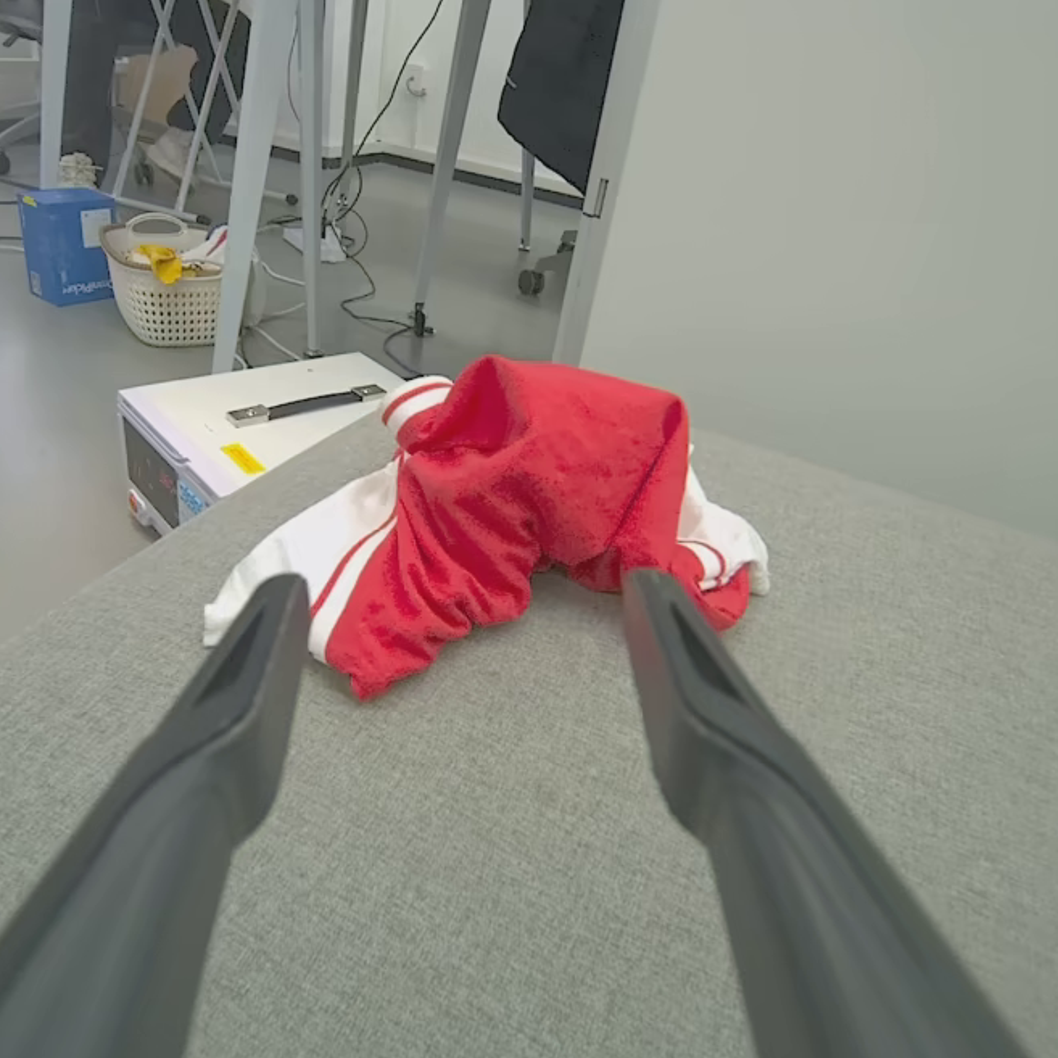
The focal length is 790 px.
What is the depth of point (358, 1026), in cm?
18.5
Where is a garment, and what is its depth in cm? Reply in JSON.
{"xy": [540, 479], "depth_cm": 26.5}
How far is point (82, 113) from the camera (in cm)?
180.7
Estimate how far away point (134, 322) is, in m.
1.263
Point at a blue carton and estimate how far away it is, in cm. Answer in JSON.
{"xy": [68, 213], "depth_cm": 130.7}
